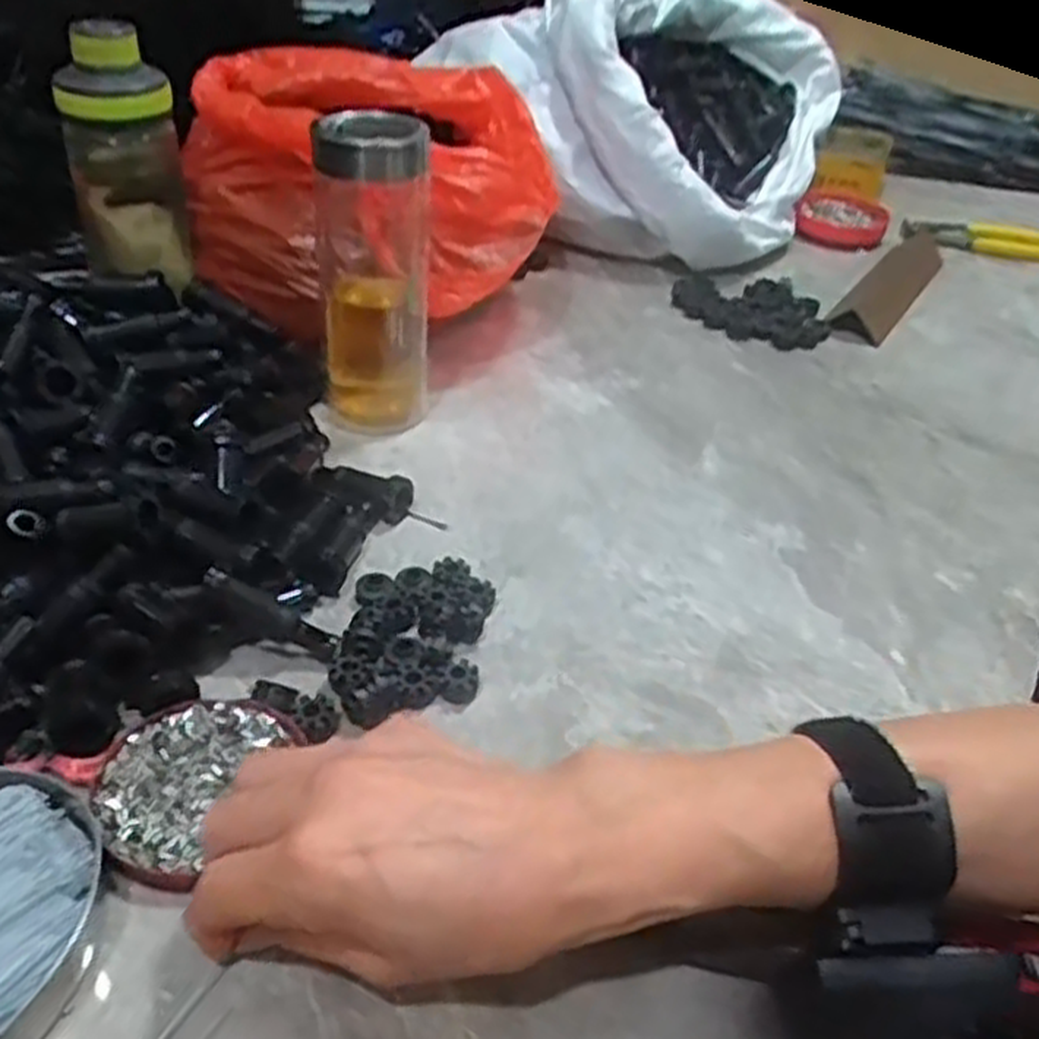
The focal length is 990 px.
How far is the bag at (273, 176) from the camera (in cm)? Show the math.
Opposite edges: (186, 192), (557, 192)
True size ≈ 27.1 cm
Apparent size = 557 − 186 = 371 px
Distance = focal length × true size / apparent size = 990 × 27.1 / 371 = 72.3 cm
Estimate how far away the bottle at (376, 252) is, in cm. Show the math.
Opposite edges: (368, 110), (368, 431)
True size ≈ 19.3 cm
Apparent size = 431 − 110 = 321 px
Distance = focal length × true size / apparent size = 990 × 19.3 / 321 = 59.5 cm
